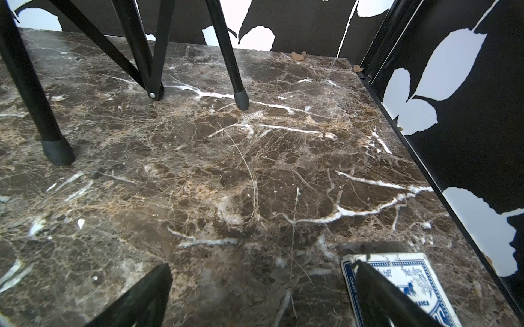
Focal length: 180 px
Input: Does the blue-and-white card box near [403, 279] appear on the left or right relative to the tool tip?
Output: right
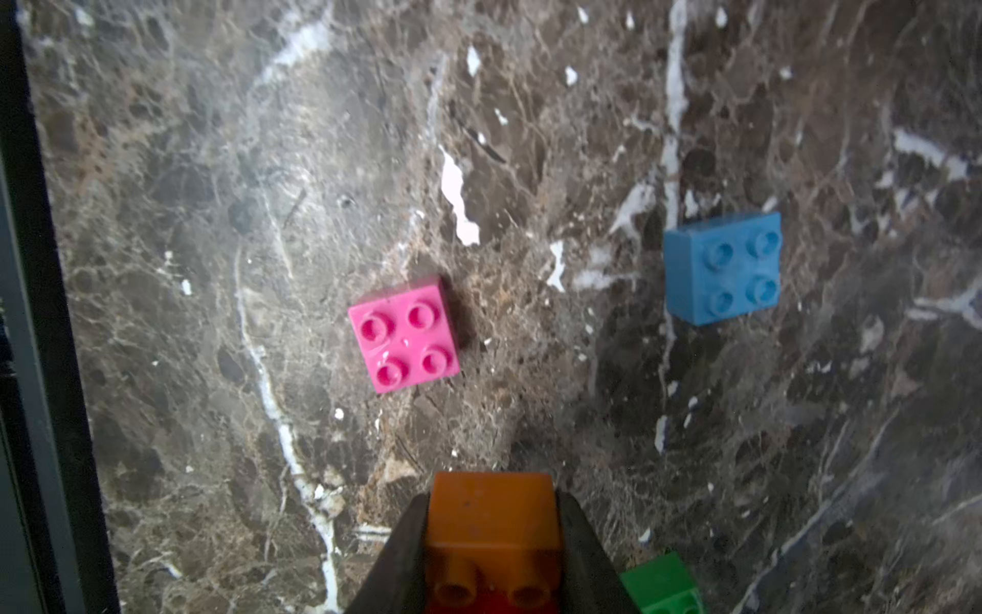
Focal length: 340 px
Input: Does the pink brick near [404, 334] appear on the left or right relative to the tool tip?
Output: left
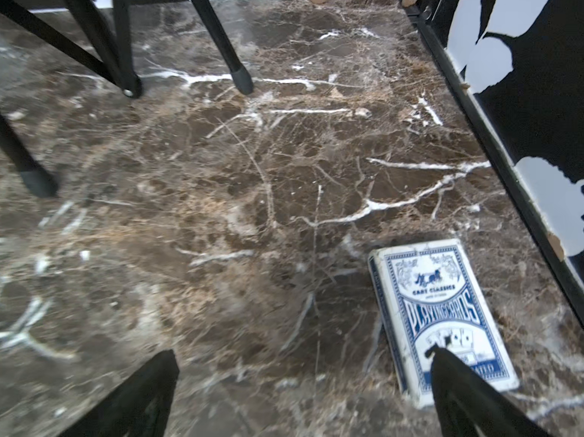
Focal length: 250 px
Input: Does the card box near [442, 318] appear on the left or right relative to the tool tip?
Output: right
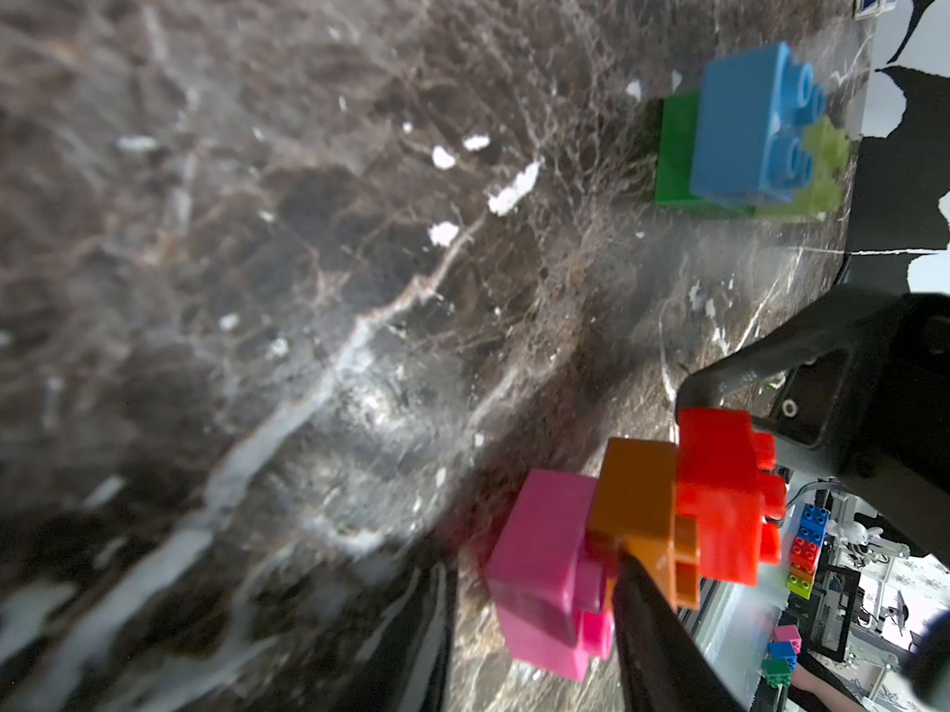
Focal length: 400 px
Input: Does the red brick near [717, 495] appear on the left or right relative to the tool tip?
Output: right
